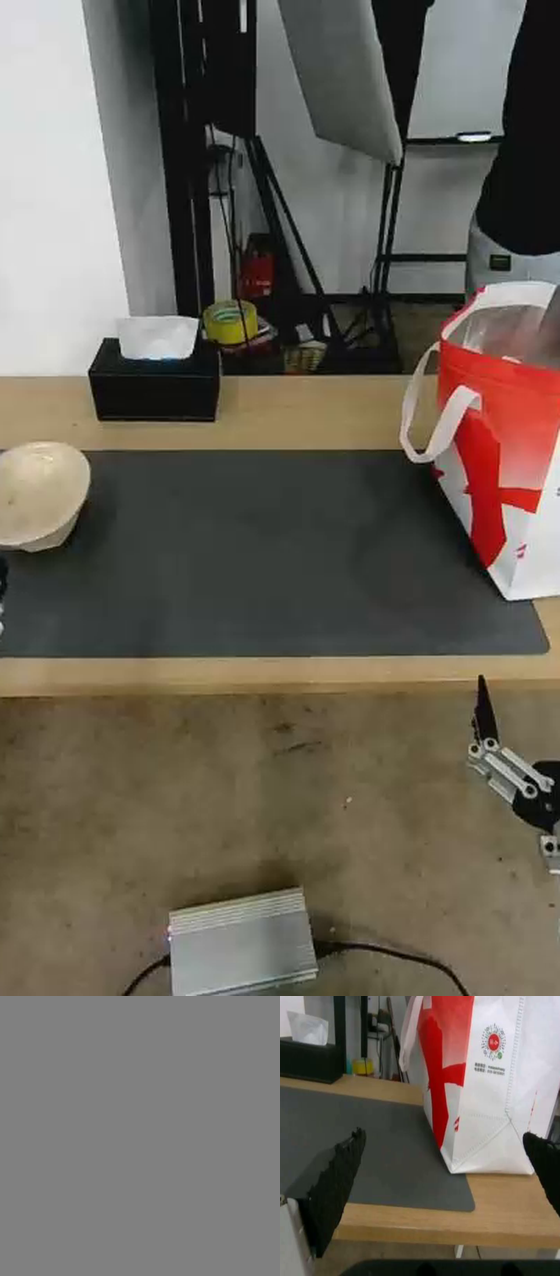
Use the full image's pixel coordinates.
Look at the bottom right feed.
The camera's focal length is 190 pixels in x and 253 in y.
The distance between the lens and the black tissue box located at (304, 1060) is 0.67 metres.
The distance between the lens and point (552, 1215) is 0.33 metres.
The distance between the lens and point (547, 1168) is 0.10 metres.
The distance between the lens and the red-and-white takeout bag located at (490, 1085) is 0.33 metres.
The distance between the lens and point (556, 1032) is 0.31 metres.
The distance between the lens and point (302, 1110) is 0.51 metres.
